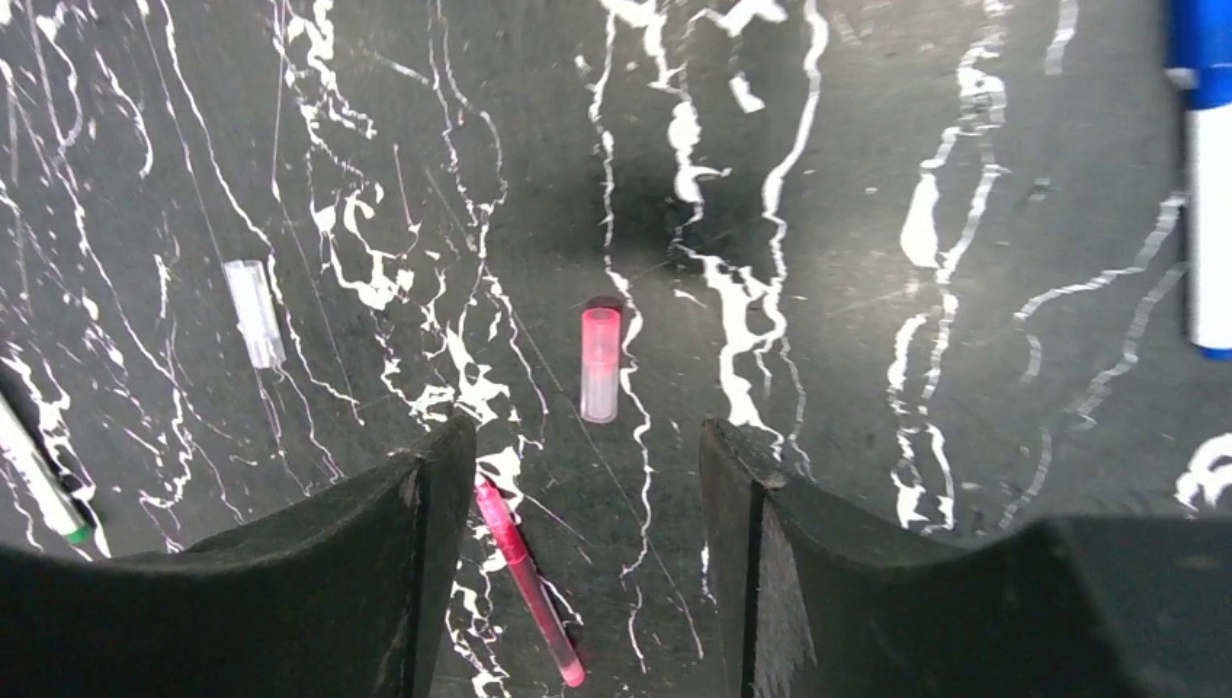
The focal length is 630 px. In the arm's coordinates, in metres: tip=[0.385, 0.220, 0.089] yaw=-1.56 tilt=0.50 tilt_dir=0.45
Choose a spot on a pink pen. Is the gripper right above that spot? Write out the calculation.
Pink pen: at (499, 519)
Going straight down, the gripper lands at: (639, 321)
Offset right in the image ≈ -0.056 m
Offset up in the image ≈ -0.088 m
Image right, in the arm's axes = (cos(yaw), sin(yaw)) = (cos(-1.56), sin(-1.56)) = (0.011, -1.000)
Image up, in the arm's axes = (-sin(yaw), cos(yaw)) = (1.000, 0.011)
Move = offset right × image right + offset up × image up = -0.056 × (0.011, -1.000) + (-0.088) × (1.000, 0.011) = (-0.089, 0.055) m
Goal = tip + move = (0.385, 0.220) + (-0.089, 0.055) = (0.296, 0.275) m
Distance to move = √((-0.089)² + 0.055²) = 0.105 m
Lined up (within 0.02 m)? 0.105 ≥ 0.02, so no
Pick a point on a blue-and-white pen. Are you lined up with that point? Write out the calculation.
Blue-and-white pen: at (1199, 71)
Going straight down, the gripper lands at: (639, 321)
Offset right in the image ≈ 0.137 m
Offset up in the image ≈ 0.078 m
Image right, in the arm's axes = (cos(yaw), sin(yaw)) = (cos(-1.56), sin(-1.56)) = (0.011, -1.000)
Image up, in the arm's axes = (-sin(yaw), cos(yaw)) = (1.000, 0.011)
Move = offset right × image right + offset up × image up = 0.137 × (0.011, -1.000) + 0.078 × (1.000, 0.011) = (0.080, -0.136) m
Goal = tip + move = (0.385, 0.220) + (0.080, -0.136) = (0.465, 0.084) m
Distance to move = √(0.080² + (-0.136)²) = 0.158 m
Lined up (within 0.02 m)? 0.158 ≥ 0.02, so no
